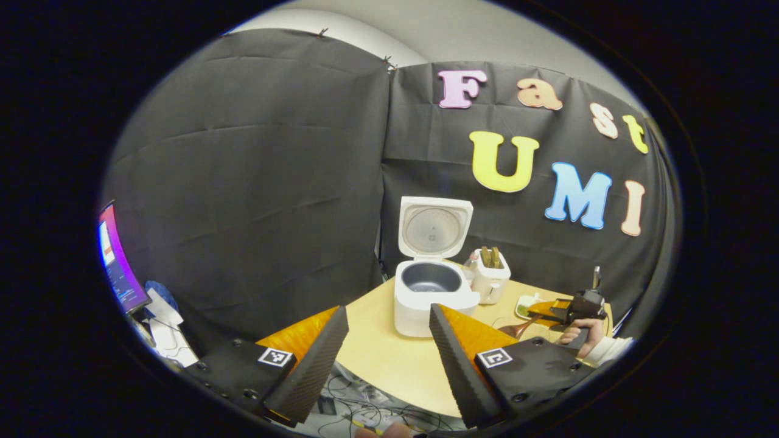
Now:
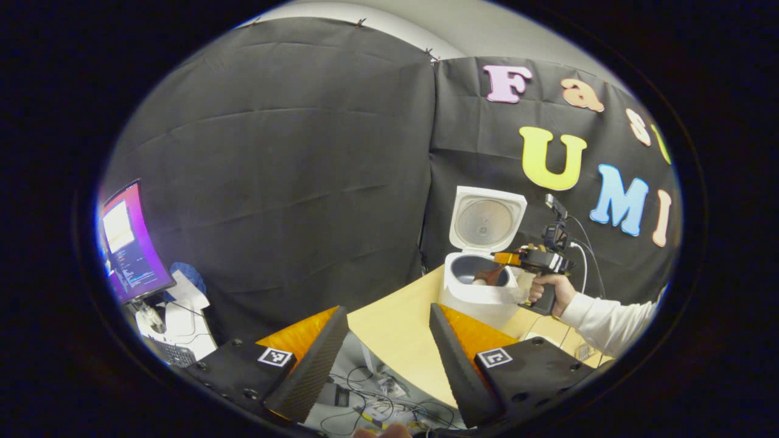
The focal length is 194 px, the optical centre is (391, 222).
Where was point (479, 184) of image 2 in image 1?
[427, 192]
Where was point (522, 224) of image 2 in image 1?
[472, 229]
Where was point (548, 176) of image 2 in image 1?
[499, 179]
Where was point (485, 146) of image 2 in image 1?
[435, 154]
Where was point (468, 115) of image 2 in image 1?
[419, 123]
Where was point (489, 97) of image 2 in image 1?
[441, 104]
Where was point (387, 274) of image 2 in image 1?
[348, 285]
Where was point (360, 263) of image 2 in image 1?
[319, 275]
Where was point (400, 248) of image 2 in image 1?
[358, 259]
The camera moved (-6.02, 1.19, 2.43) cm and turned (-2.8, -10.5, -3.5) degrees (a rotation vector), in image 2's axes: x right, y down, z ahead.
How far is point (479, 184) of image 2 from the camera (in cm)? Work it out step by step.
Same point in image 1: (427, 192)
Lens distortion: too large to triangulate
Depth: about 100.3 cm
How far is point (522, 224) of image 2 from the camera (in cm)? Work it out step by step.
Same point in image 1: (472, 229)
Lens distortion: too large to triangulate
Depth: about 87.6 cm
